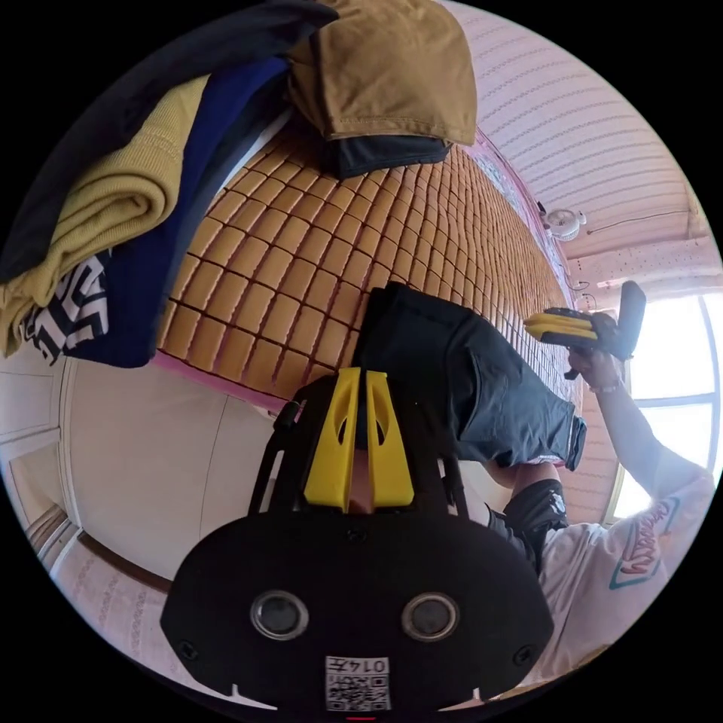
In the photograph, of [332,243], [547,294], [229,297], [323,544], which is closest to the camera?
[323,544]

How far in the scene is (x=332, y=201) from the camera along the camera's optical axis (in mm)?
201

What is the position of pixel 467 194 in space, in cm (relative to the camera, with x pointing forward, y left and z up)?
(36.3, -24.7, 41.2)

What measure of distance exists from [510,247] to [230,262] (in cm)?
66.8

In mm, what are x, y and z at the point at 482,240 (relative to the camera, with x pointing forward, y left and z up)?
(360, -254, 273)

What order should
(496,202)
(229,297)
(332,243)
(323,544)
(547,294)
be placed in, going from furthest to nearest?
(547,294)
(496,202)
(332,243)
(229,297)
(323,544)

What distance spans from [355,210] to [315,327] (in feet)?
0.52

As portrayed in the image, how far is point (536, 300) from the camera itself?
524mm

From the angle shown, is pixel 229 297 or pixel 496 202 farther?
pixel 496 202

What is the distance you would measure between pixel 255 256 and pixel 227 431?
24.41 inches

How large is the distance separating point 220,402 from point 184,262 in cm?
57.4

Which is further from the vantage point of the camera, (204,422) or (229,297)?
(204,422)

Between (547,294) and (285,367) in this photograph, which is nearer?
(285,367)

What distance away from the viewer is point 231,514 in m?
0.55

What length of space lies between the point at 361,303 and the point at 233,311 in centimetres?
12.2

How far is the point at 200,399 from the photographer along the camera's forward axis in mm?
552

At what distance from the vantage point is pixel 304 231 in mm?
185

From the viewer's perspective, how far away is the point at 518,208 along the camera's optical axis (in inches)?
24.74

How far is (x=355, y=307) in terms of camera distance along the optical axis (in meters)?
0.21

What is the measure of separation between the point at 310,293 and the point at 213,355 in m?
0.10

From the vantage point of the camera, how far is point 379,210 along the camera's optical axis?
9.06 inches

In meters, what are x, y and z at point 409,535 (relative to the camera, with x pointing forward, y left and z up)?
(0.045, -0.012, -0.044)

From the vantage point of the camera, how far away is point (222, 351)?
152 millimetres
